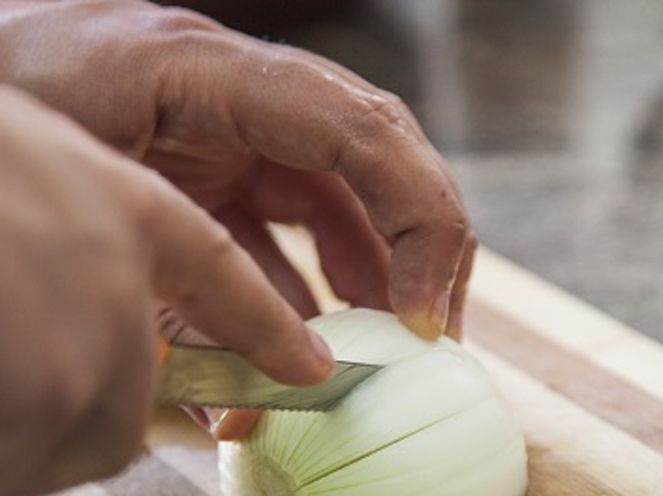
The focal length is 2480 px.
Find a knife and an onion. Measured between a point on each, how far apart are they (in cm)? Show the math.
Knife: pixel (246, 382), depth ≈ 64.0 cm
Onion: pixel (384, 444), depth ≈ 66.7 cm
Offset in the image plane ≈ 3.9 cm
Depth offset = 66.7 − 64.0 = 2.7 cm
Distance = √(offset in the image plane² + depth offset²) = √(3.9² + 2.7²) = 4.7 cm
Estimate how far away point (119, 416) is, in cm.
55.3
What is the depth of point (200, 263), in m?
0.56
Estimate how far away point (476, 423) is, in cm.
67.1
